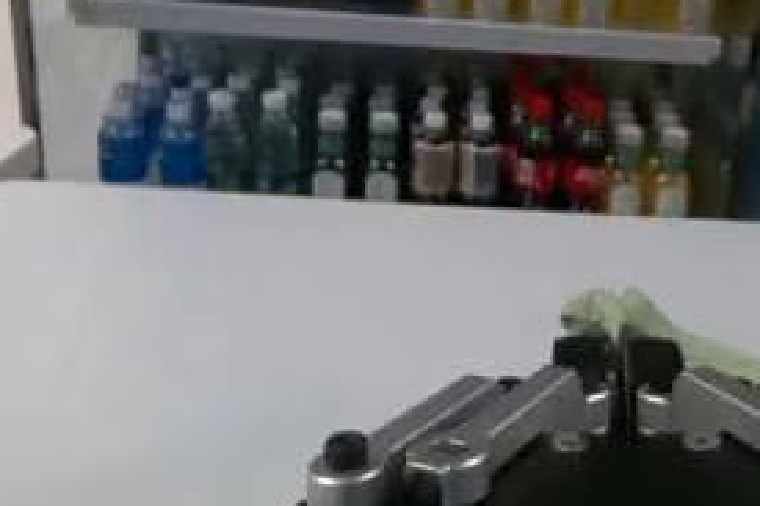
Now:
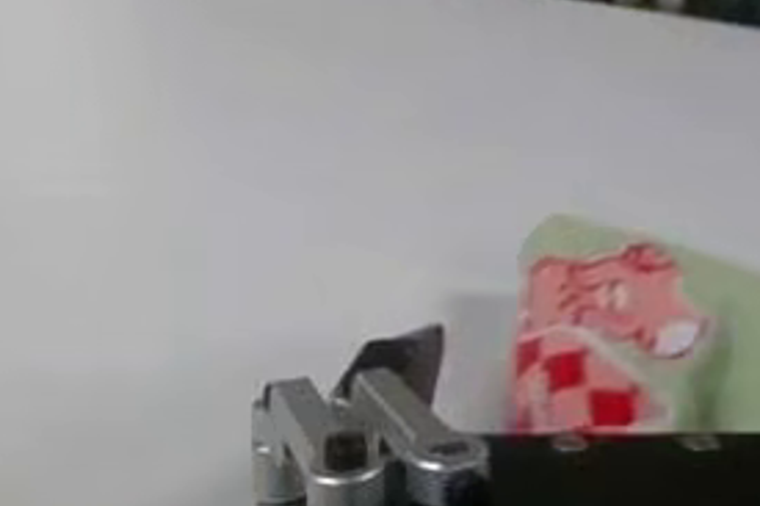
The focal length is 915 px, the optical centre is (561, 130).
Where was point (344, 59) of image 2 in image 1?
[369, 357]
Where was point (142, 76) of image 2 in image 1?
[125, 429]
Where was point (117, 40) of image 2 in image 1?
[92, 372]
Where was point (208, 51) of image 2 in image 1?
[205, 371]
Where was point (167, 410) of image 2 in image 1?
out of view
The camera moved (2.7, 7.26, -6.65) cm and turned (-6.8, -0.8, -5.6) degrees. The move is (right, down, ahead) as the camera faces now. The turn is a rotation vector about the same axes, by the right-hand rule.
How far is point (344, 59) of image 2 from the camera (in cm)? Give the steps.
Match in image 1: (369, 357)
Lens distortion: small
Without the rotation = (369, 357) rotated by (6.8, 0.8, 5.6) degrees = (371, 226)
Shift in y = 226 - 59 = 167 px
Pixels from centre = 226 - 130 = 96 px
Depth = (focal length * move down - pixels from centre * move ahead) / shift = (915 * 7.26 - 96 * (-6.65)) / 167 = (6642.9 - (-638.4)) / 167 = 7281.3 / 167 = 43.6 cm
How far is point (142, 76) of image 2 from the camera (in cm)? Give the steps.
Match in image 1: (125, 429)
Lens distortion: small
Without the rotation = (125, 429) rotated by (6.8, 0.8, 5.6) degrees = (132, 270)
Shift in y = 270 - 76 = 194 px
Pixels from centre = 270 - 130 = 140 px
Depth = (focal length * move down - pixels from centre * move ahead) / shift = (915 * 7.26 - 140 * (-6.65)) / 194 = (6642.9 - (-931)) / 194 = 7573.9 / 194 = 39.0 cm
